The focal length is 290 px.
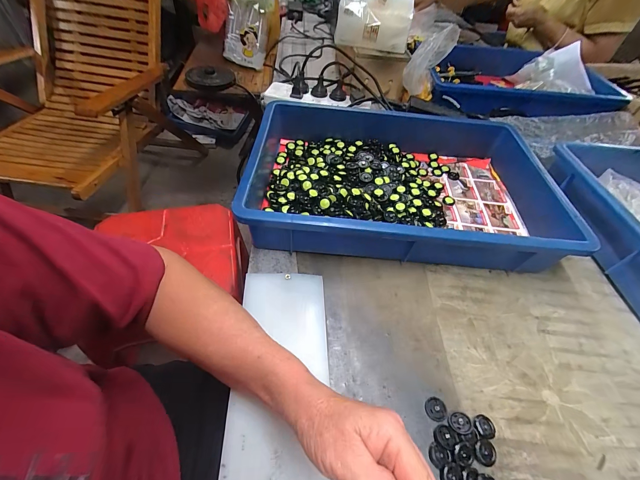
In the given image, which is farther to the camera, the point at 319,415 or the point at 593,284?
the point at 593,284

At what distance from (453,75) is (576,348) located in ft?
2.09

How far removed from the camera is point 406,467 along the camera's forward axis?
0.18 metres

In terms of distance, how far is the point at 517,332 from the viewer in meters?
0.34

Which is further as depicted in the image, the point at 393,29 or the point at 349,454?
the point at 393,29

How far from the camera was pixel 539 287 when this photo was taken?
0.38 m

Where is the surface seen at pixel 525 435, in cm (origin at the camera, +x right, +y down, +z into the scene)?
(19.5, 18.6, 27.4)

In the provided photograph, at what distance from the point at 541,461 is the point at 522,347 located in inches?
4.24

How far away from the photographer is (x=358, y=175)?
0.45 meters

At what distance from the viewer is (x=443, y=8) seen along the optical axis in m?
1.03

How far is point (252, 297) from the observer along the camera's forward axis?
339 mm

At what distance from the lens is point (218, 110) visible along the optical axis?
1588mm

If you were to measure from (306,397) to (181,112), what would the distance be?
5.484 feet

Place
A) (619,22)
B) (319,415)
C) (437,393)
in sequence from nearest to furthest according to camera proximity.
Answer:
(319,415)
(437,393)
(619,22)

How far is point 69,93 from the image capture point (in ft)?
3.36

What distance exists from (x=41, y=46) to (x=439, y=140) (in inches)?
52.89

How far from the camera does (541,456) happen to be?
0.26m

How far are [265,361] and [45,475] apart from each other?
0.462ft

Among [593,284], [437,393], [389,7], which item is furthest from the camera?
[389,7]

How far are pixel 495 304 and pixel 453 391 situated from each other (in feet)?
0.43

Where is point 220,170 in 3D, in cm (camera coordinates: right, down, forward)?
(-49.4, -34.3, 143.7)

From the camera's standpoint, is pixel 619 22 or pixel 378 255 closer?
pixel 378 255

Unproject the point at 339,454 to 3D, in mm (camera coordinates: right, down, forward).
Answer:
(12, 134, 181)
